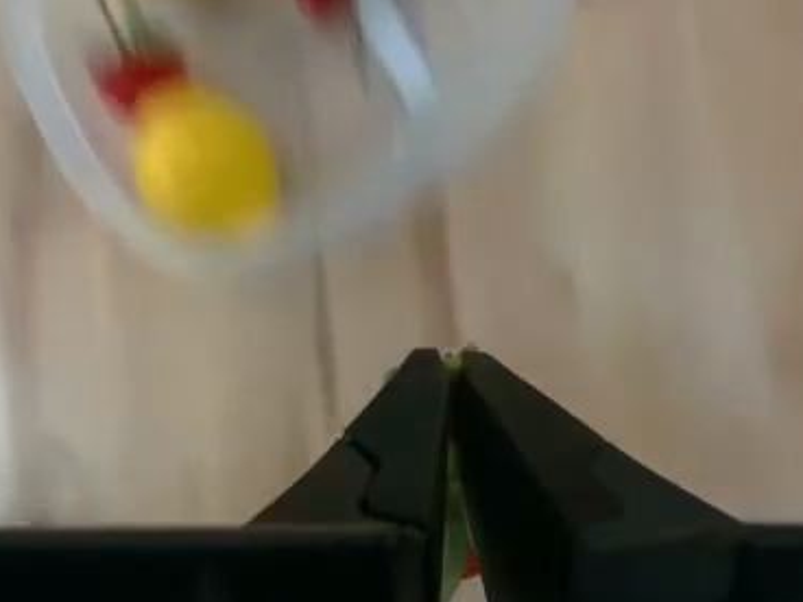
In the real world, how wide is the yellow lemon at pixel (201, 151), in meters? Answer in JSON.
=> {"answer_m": 0.044}
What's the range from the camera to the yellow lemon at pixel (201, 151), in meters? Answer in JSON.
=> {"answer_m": 0.223}
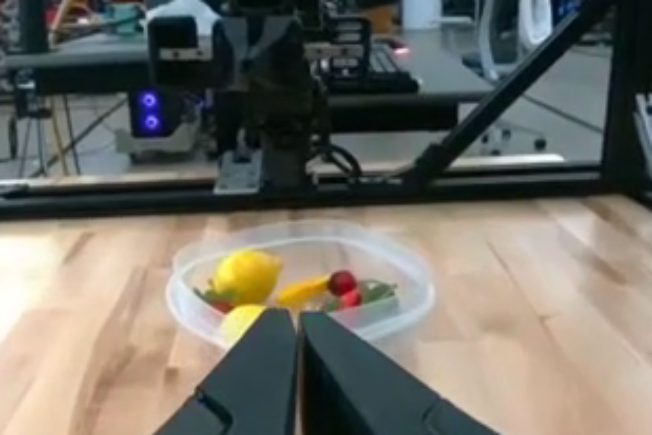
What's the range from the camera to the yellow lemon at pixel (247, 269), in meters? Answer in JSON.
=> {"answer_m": 0.461}
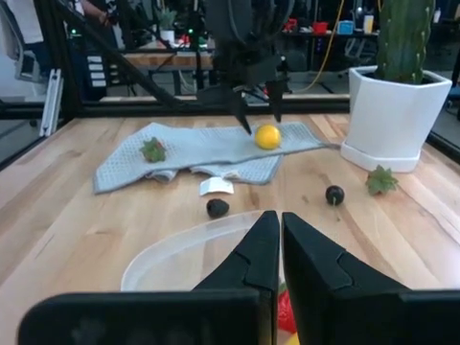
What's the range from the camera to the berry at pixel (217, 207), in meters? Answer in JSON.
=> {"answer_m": 0.372}
